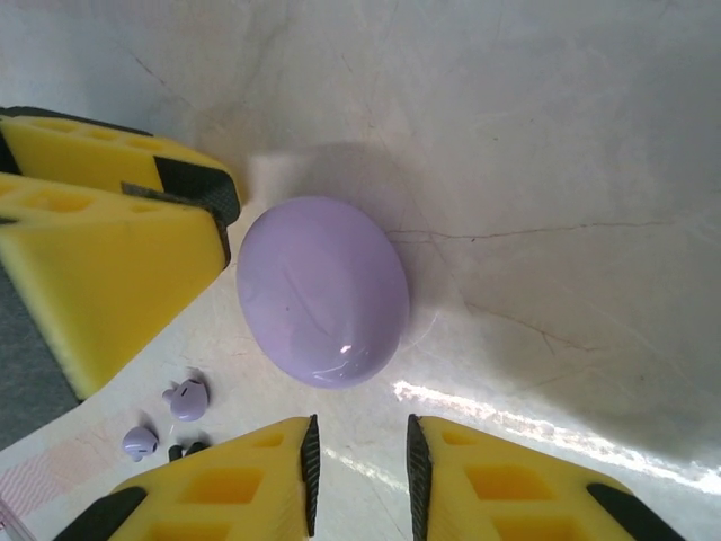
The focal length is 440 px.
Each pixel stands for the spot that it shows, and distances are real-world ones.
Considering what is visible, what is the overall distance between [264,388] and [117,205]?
93 millimetres

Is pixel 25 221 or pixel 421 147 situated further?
pixel 421 147

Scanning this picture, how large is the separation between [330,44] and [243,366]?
0.111m

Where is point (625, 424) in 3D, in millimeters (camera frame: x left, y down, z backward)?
(-55, 31, -88)

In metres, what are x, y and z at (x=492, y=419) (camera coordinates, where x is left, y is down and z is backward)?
(-0.033, 0.036, -0.106)

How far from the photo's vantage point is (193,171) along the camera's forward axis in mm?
125

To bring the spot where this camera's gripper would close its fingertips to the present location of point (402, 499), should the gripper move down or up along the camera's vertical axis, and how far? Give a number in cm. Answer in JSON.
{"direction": "down", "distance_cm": 3.3}

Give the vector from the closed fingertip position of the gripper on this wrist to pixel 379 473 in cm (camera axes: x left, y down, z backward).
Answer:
(-0.6, 2.7, -4.2)

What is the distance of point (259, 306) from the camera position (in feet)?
0.363

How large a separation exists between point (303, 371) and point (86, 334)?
47mm

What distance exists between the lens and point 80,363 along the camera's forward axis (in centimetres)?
7.7

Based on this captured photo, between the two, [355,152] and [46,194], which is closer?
[46,194]

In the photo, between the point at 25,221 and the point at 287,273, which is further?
the point at 287,273

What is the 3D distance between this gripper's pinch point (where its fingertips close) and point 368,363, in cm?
1.6

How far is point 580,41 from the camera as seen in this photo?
75mm

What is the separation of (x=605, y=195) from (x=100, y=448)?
319 mm

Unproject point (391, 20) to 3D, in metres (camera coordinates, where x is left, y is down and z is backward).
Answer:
(-0.008, -0.054, -0.094)

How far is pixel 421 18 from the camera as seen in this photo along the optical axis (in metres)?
0.090

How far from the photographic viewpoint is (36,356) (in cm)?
7.3

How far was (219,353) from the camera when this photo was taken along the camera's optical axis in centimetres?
16.9

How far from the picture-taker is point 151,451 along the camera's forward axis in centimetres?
22.5

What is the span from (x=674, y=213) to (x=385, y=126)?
2.33 inches

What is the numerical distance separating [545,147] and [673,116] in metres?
0.020

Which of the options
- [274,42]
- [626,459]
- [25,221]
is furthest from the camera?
[274,42]

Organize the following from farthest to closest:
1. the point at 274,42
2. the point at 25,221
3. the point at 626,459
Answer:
the point at 274,42, the point at 626,459, the point at 25,221

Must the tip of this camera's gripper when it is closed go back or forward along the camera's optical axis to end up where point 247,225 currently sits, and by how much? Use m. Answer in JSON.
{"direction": "forward", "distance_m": 0.046}

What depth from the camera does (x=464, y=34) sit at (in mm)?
86
